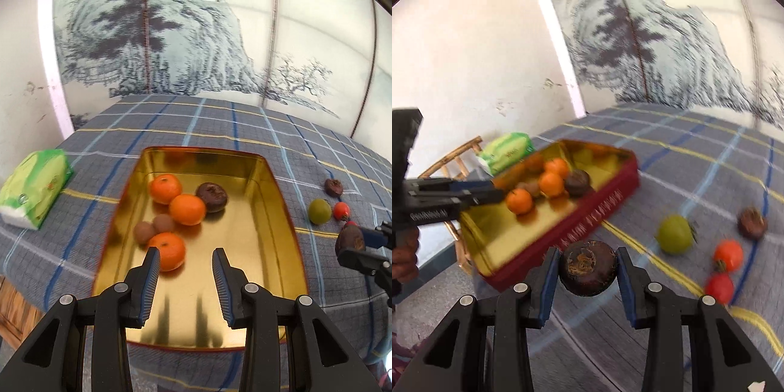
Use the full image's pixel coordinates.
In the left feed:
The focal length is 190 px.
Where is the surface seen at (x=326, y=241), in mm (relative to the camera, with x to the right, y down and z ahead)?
(191, 63, 215)

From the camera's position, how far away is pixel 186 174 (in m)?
0.288

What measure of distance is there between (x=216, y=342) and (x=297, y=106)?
0.865 m

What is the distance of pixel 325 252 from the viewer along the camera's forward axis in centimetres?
20.2

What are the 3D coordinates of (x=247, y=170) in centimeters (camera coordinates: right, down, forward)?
(7.9, -4.0, 27.8)

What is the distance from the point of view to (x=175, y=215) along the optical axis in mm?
206

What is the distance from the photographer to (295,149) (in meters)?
0.393

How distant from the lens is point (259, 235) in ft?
0.719

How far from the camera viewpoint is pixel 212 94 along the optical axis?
0.705 m

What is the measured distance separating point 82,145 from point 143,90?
0.504 meters

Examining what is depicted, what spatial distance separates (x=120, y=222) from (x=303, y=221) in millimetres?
245

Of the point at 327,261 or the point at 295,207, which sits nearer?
the point at 327,261

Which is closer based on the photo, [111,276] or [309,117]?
[111,276]

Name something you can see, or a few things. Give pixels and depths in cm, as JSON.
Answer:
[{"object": "dark fruit", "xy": [211, 198], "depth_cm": 22.6}, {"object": "gold-lined toffee tin", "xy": [276, 187], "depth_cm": 21.3}, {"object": "green tissue pack", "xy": [37, 187], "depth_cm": 19.2}]

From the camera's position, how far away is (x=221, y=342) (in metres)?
0.131

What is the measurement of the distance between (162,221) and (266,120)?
18.47 inches

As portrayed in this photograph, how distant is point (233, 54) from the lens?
569 millimetres

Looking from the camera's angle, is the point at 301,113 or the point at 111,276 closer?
the point at 111,276
